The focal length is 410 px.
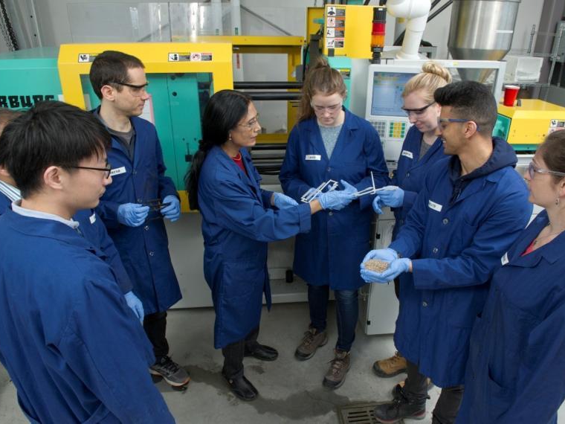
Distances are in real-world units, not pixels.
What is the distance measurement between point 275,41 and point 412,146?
157 centimetres

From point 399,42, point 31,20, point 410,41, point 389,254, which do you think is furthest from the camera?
point 31,20

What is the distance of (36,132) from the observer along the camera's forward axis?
831 millimetres

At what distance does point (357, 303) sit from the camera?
6.76 feet

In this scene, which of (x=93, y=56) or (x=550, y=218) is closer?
(x=550, y=218)

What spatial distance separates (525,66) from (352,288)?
8.67 ft

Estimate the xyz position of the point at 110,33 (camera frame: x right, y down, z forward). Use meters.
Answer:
(-1.84, -1.91, 4.42)

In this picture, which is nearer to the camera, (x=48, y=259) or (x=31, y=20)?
(x=48, y=259)

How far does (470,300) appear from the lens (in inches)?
53.5

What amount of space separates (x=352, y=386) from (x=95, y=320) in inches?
62.3

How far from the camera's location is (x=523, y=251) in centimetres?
112

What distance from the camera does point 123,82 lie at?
5.22ft

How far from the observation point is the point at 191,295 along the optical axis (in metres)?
2.57

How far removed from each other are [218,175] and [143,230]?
0.48 meters

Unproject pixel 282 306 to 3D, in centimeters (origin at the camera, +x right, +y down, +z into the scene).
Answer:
(0, 62, 269)

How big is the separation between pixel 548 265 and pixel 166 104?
5.45ft

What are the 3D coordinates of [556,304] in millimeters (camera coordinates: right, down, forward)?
(662, 224, 963)

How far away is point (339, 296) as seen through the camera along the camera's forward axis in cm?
201

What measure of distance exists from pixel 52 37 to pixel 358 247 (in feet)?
14.8

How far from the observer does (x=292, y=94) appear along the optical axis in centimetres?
216

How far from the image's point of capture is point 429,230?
4.71ft

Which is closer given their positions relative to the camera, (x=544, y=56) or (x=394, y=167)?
(x=394, y=167)

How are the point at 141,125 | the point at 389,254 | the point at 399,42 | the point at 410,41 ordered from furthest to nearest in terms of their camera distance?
1. the point at 399,42
2. the point at 410,41
3. the point at 141,125
4. the point at 389,254
